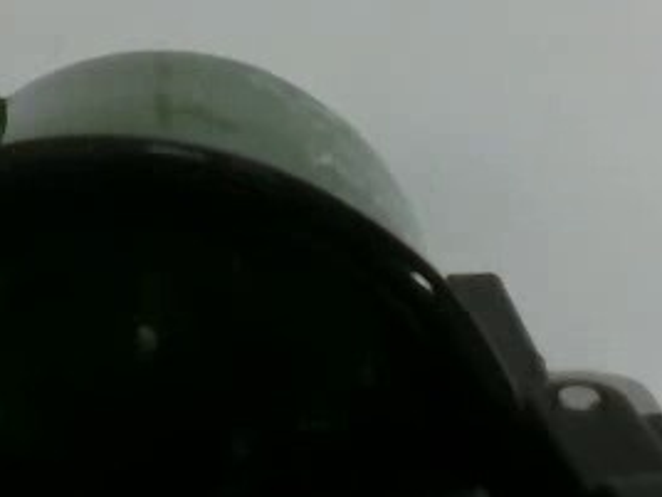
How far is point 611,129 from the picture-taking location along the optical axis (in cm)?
33.9

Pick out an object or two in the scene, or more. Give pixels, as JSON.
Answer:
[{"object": "green mug", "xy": [82, 419]}]

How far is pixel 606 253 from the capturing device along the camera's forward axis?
1.113 ft

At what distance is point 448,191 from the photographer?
1.128 ft

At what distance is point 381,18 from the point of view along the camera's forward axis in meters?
0.34

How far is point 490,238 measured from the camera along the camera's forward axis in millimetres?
343

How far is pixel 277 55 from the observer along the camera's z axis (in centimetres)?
34.8

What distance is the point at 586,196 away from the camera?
340 mm

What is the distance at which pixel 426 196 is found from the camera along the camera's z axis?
34.4 cm

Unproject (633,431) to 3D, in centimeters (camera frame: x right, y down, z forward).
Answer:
(2.9, 1.7, 14.8)
